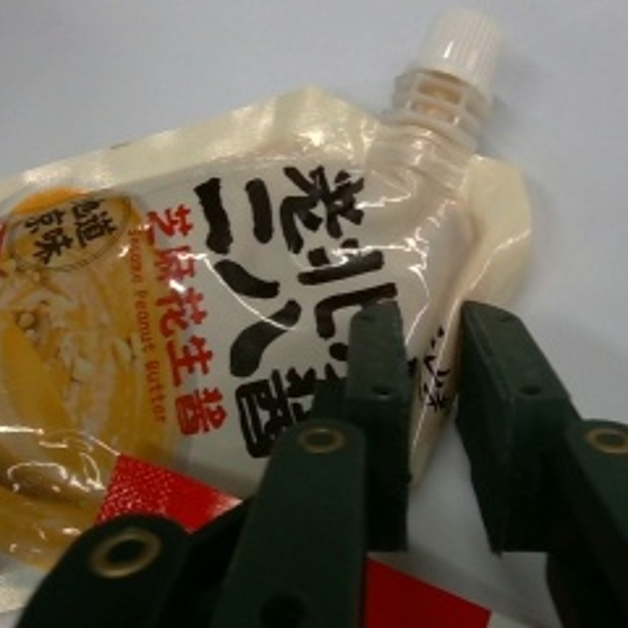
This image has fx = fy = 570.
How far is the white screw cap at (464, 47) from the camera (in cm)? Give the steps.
Physical span ~ 1.6 cm
Edges: (429, 31), (496, 62)
Span in pixels = sqrt((496 - 429)**2 + (62 - 31)**2) = 74 px
Distance from the camera = focal length * physical span / span in pixels = 570 * 1.6 / 74 = 12.3 cm
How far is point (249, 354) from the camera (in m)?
0.104
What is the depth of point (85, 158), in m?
0.136
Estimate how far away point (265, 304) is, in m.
0.106
